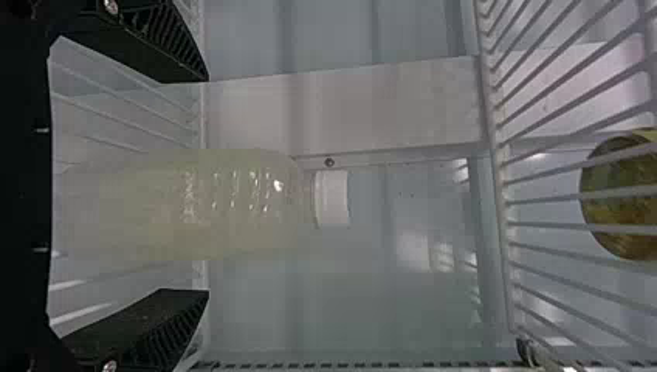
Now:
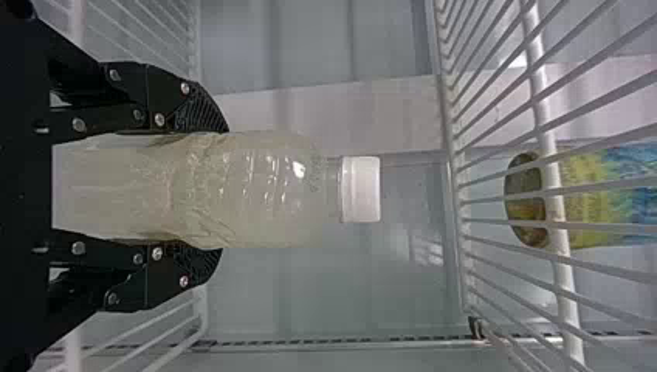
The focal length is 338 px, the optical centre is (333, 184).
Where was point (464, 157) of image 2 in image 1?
[509, 150]
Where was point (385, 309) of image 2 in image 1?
[413, 326]
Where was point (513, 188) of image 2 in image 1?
[593, 184]
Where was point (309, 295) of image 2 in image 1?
[325, 309]
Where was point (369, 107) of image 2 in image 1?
[395, 93]
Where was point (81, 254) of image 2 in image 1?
on the gripper
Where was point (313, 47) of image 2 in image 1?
[331, 27]
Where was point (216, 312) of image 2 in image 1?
[219, 327]
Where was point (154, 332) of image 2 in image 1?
hidden
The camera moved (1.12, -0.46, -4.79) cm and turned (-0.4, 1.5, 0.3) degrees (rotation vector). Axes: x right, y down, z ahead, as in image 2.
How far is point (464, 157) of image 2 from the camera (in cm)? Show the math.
Match in image 1: (509, 150)
Lens distortion: small
With the camera's turn undone = (509, 150) rotated by (0.4, -1.5, -0.3) degrees = (498, 147)
Shift in x = 498 − 464 = 34 px
Pixels from centre = 498 − 333 = 165 px
Depth = (focal length × move right − pixels from centre × move ahead) ÷ shift = (338 × 1.12 − 165 × (-4.79)) ÷ 34 = (378.56 − (-790.35)) ÷ 34 = 1168.91 ÷ 34 = 34.4 cm
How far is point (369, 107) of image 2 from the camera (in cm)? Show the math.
Match in image 1: (395, 93)
Lens distortion: small
With the camera's turn undone = (395, 93) rotated by (0.4, -1.5, -0.3) degrees = (386, 91)
Shift in x = 386 − 369 = 17 px
Pixels from centre = 386 − 333 = 53 px
Depth = (focal length × move right − pixels from centre × move ahead) ÷ shift = (338 × 1.12 − 53 × (-4.79)) ÷ 17 = (378.56 − (-253.87)) ÷ 17 = 632.43 ÷ 17 = 37.2 cm
